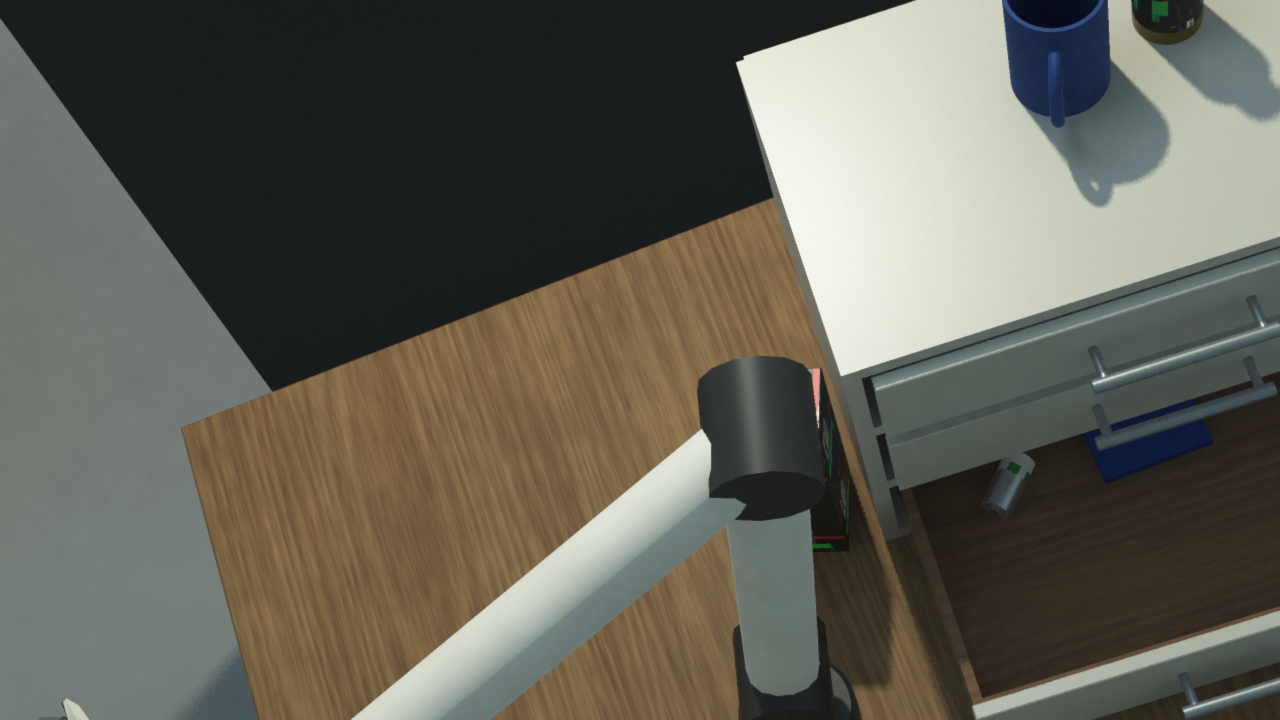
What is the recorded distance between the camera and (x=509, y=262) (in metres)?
2.768

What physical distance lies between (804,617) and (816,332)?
1.398 ft

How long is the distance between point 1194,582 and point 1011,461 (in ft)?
0.563

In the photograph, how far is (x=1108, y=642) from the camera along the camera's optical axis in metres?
1.949

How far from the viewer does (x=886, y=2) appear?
258.0cm

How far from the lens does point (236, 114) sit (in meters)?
2.396

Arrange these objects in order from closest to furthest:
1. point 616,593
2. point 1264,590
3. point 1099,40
point 616,593 → point 1099,40 → point 1264,590

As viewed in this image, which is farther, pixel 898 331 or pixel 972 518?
pixel 972 518

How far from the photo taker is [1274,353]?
1.890m

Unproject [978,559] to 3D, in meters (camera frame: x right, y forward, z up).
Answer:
(0.271, 2.000, -0.160)

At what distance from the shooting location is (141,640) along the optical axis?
3156mm

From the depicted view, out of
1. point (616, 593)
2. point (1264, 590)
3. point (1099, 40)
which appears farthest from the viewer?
point (1264, 590)

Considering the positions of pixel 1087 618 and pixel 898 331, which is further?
pixel 1087 618

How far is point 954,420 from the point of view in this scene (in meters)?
1.864

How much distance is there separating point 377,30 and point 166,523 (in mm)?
1076

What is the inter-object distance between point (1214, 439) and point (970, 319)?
13.40 inches

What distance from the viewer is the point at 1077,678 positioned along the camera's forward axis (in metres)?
1.859

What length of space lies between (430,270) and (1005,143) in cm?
102.9

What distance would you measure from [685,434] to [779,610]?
0.439m

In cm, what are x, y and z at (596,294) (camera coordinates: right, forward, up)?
(-3.8, 219.6, 5.8)

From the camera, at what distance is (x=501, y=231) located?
271.1cm

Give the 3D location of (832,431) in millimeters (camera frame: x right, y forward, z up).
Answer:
(151, 1958, -56)
